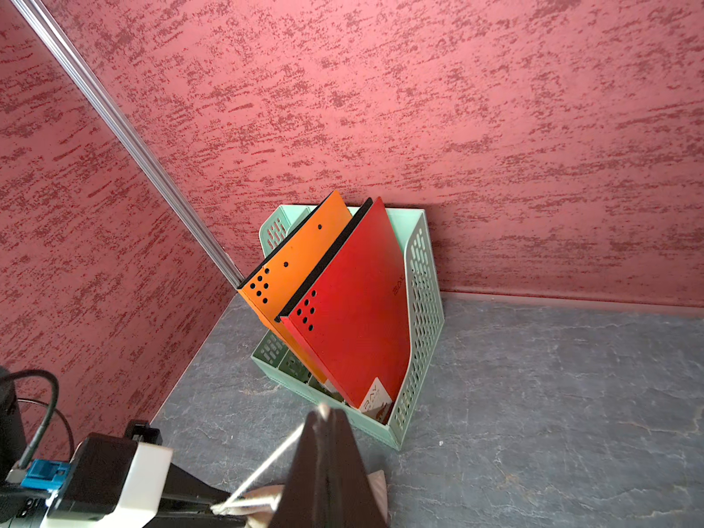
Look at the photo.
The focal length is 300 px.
The point at (x=570, y=83) is it farther from camera than the point at (x=25, y=503)?
1: No
2: Yes
2
Which of these two is further from the camera: the point at (x=496, y=125), the point at (x=538, y=210)?
1: the point at (x=538, y=210)
2: the point at (x=496, y=125)
1
Using depth, how far is the point at (x=439, y=251) from the point at (x=496, y=125)?
1: 45.2 cm
2: 25.8 cm
2
how far the point at (x=165, y=222) from the point at (x=25, y=503)
1: 147.5 cm
2: 71.7 cm
2
How far away from the viewer does the point at (x=439, y=251) sit?
1: 64.5 cm
2: 35.9 cm
1
Which lies at a shorter distance from the camera: the point at (x=165, y=222) or the point at (x=82, y=78)?
1: the point at (x=82, y=78)
2: the point at (x=165, y=222)
1
